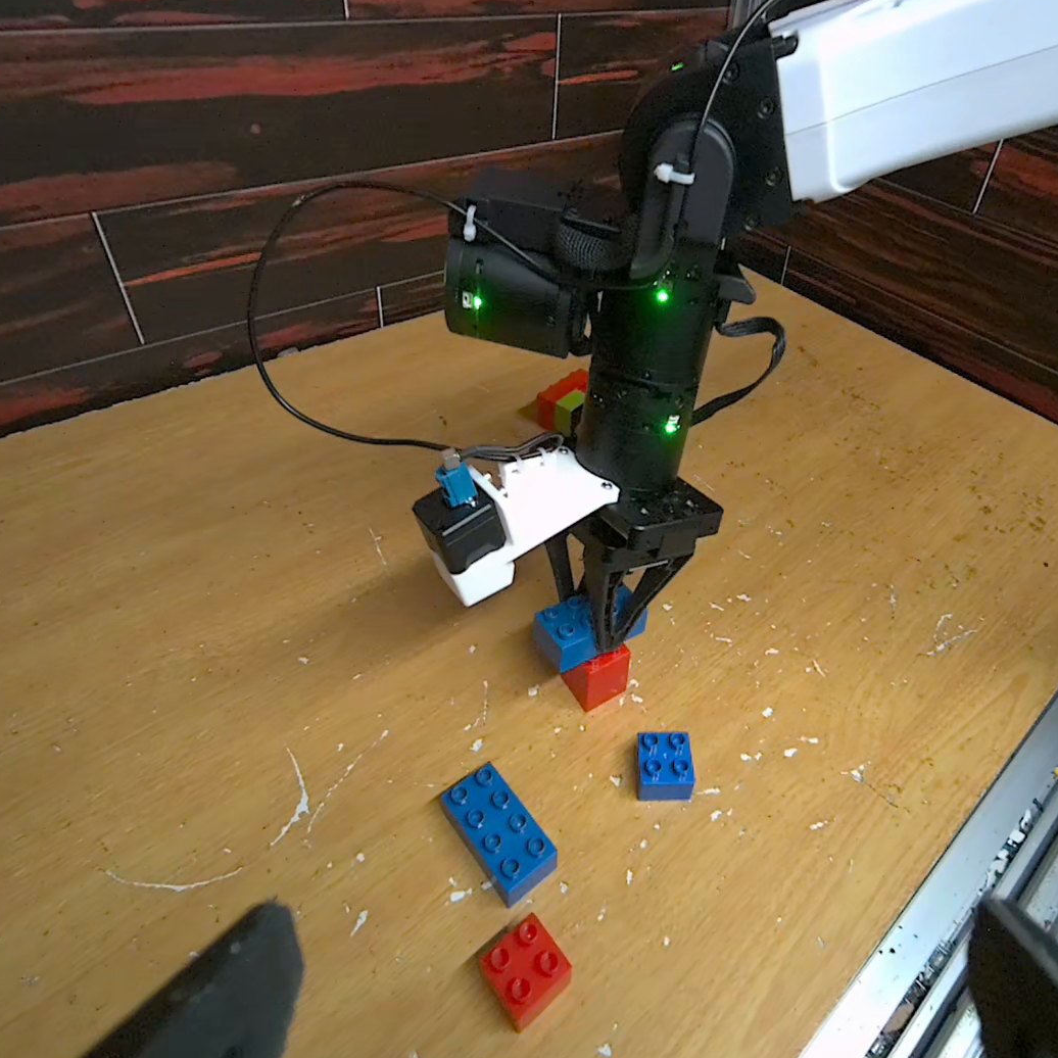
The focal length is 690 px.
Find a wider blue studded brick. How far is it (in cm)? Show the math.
Pixel: (508, 845)
Endpoints: (465, 778), (536, 884)
Apparent size = √((536 − 465)² + (884 − 778)²) = 128 px
Physical size ≈ 6.5 cm
Distance from the camera = focal length × physical size ÷ apparent size = 690 × 6.5 ÷ 128 = 35.0 cm
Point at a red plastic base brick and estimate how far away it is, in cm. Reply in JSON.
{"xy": [528, 972], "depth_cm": 31.7}
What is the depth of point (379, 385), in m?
0.67
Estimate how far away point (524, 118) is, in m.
0.74
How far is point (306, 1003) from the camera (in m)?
0.32
